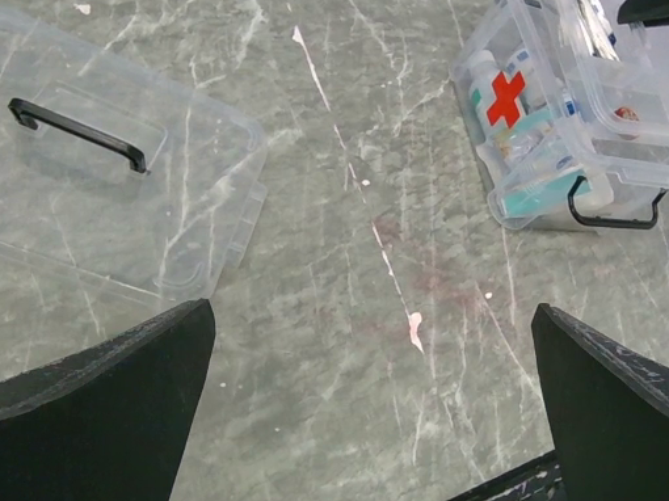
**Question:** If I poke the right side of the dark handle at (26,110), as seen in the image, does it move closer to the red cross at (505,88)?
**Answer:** no

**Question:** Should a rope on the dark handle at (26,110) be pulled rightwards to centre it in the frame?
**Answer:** yes

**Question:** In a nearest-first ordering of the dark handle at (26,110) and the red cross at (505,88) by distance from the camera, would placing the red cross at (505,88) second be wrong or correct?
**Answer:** correct

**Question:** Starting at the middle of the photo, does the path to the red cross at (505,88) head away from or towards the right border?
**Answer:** towards

